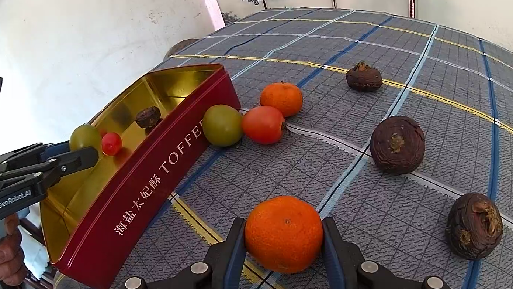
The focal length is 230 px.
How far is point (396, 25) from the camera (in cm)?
34.1
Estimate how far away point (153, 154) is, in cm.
14.9
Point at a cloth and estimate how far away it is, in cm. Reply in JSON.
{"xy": [435, 242], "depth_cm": 10.5}
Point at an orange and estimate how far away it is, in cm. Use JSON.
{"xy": [284, 233], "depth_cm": 10.0}
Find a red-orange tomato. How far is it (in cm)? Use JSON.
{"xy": [264, 124], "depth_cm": 16.7}
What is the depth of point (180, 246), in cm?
13.9
